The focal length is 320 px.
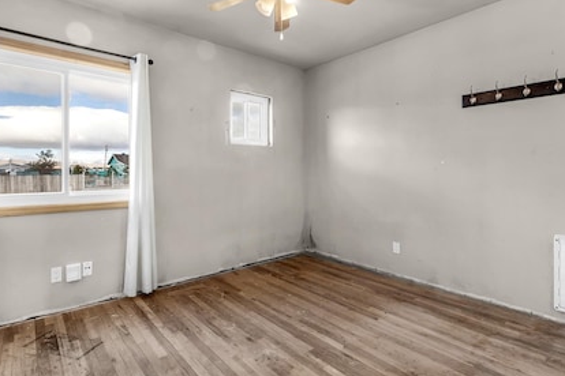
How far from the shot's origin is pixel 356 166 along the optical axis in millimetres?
4220

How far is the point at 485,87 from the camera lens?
3.17 m

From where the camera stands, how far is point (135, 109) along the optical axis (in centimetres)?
287

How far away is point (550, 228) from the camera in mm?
2908

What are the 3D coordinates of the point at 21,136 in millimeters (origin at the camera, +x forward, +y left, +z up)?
(2370, 2138, 419)

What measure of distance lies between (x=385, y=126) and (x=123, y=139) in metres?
2.89

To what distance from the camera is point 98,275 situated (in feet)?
9.23

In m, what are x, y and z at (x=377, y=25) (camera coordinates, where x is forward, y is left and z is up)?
(3.35, -0.93, 1.67)

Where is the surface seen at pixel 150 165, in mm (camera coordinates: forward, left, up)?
(2977, 1287, 224)

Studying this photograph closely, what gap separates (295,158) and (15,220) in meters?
3.37

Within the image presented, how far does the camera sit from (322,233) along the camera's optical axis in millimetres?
4696

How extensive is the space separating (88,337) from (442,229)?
332 cm

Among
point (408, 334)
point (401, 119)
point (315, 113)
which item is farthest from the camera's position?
point (315, 113)

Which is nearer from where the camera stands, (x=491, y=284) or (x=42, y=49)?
(x=42, y=49)

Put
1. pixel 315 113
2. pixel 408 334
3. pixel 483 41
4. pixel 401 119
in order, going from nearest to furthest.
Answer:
pixel 408 334 < pixel 483 41 < pixel 401 119 < pixel 315 113

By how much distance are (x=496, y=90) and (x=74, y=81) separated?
3732 mm

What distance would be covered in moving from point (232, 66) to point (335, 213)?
2332mm

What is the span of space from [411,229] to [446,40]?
197 cm

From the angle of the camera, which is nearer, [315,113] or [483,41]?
[483,41]

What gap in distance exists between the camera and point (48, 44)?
240 centimetres

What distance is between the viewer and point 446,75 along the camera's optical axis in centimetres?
339

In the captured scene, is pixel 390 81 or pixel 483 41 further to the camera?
pixel 390 81

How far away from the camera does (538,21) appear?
2843mm
